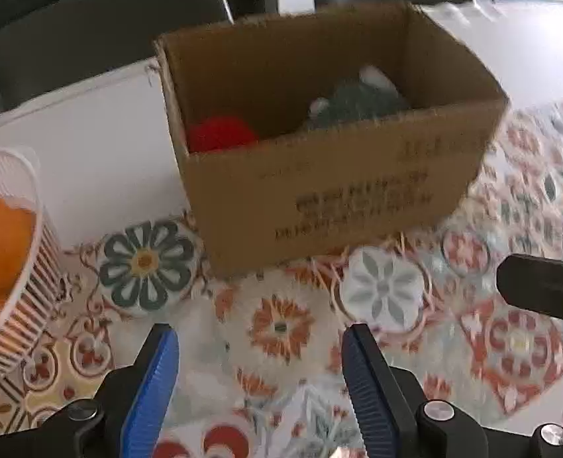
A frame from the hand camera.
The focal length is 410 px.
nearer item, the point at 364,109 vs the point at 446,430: the point at 446,430
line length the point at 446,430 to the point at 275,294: 26.9 cm
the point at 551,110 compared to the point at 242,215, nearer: the point at 242,215
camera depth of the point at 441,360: 29.9 cm
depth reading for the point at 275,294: 33.5 cm
